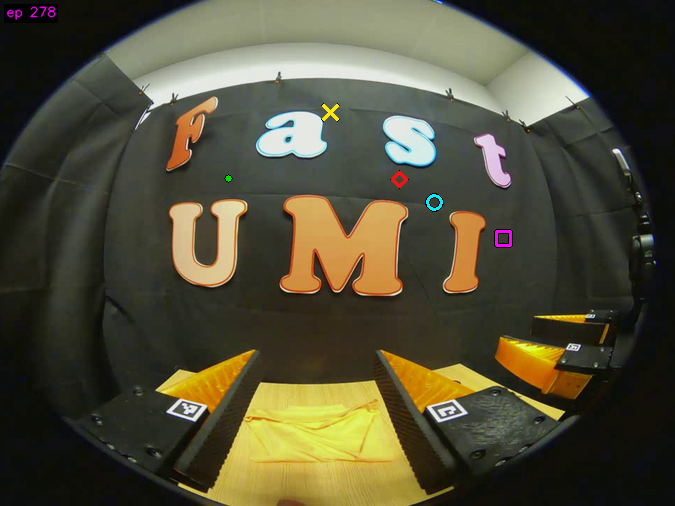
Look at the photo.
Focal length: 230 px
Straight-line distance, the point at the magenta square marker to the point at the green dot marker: 109.8 cm.
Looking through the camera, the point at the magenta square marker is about 77.2 cm away.
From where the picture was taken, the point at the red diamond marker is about 71.9 cm away.
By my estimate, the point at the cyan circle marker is 72.7 cm from the camera.
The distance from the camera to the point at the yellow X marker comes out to 68.9 cm.
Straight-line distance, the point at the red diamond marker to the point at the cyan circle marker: 15.2 cm.
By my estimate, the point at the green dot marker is 64.3 cm from the camera.
